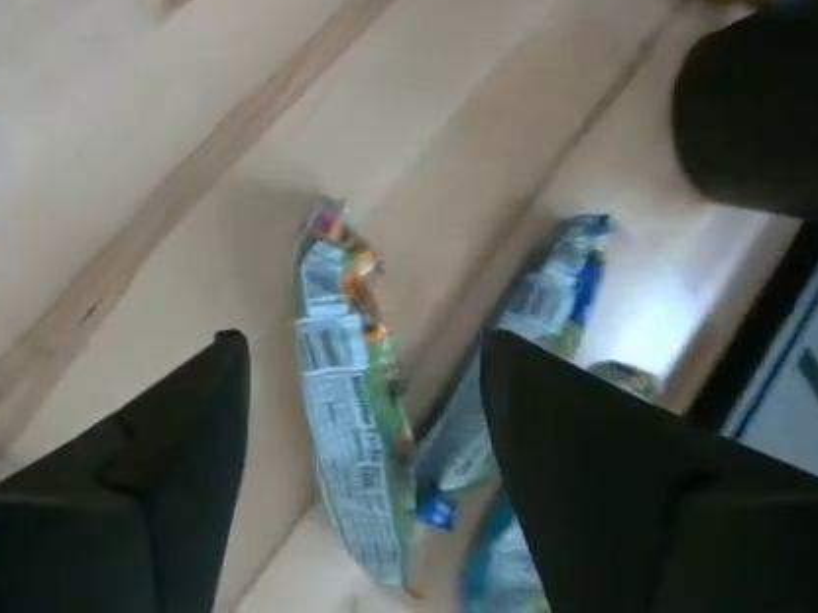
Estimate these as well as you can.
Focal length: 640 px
A box must be placed so both the blue bar at (543, 307) and the green-silver bar at (343, 399) are to its left in the image. Which one should it sit just beside, the green-silver bar at (343, 399) or the blue bar at (543, 307)?
A) the green-silver bar
B) the blue bar
B)
Which is horizontally closer to the image's right edge, the blue bar at (543, 307) or the green-silver bar at (343, 399)?
A) the blue bar
B) the green-silver bar
A)
